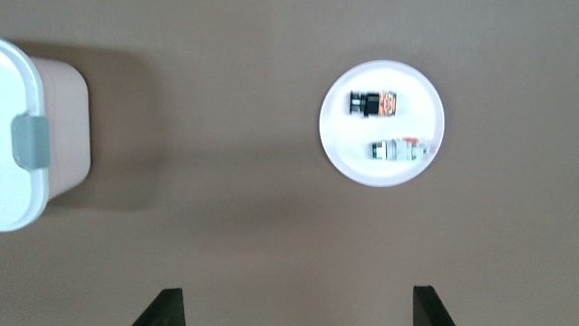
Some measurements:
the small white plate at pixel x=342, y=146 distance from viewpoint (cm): 59.7
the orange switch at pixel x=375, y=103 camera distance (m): 0.581
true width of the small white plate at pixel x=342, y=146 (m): 0.186
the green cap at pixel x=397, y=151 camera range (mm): 562
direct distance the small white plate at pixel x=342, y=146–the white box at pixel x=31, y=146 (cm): 40.0
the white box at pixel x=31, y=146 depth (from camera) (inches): 18.0
